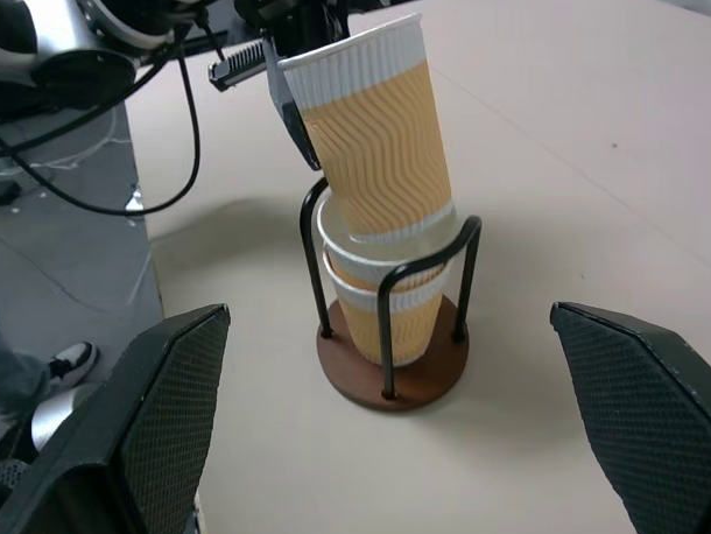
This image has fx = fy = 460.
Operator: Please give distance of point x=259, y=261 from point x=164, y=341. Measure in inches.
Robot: 12.0 inches
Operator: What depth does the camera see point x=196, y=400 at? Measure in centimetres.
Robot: 8.0 centimetres
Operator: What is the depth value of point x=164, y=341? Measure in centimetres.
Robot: 7.4 centimetres
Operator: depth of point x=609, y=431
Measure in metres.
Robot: 0.084 metres
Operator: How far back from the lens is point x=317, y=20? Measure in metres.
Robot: 0.244 metres
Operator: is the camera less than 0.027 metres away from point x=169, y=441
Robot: Nope
